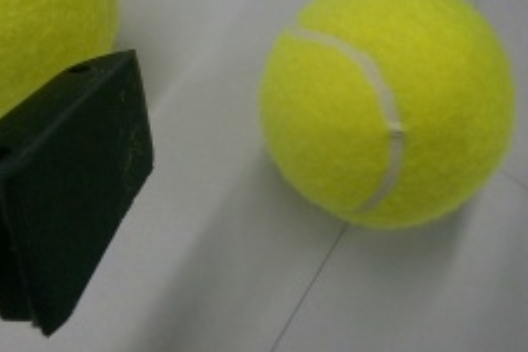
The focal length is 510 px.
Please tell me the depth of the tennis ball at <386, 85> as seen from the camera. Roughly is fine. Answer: Close to 11 centimetres.
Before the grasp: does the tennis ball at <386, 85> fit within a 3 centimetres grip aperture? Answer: no
